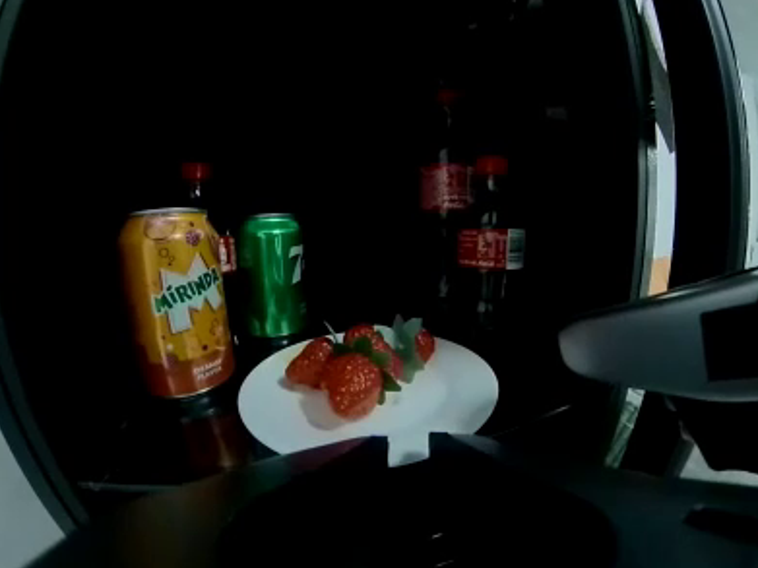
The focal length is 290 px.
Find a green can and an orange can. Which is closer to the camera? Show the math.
Green can: pixel (272, 276), depth ≈ 22.8 cm
Orange can: pixel (173, 301), depth ≈ 12.9 cm
Comparison: 12.9 < 22.8
Closer: orange can
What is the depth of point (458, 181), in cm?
24.5
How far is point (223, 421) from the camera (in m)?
0.132
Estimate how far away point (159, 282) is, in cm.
12.4
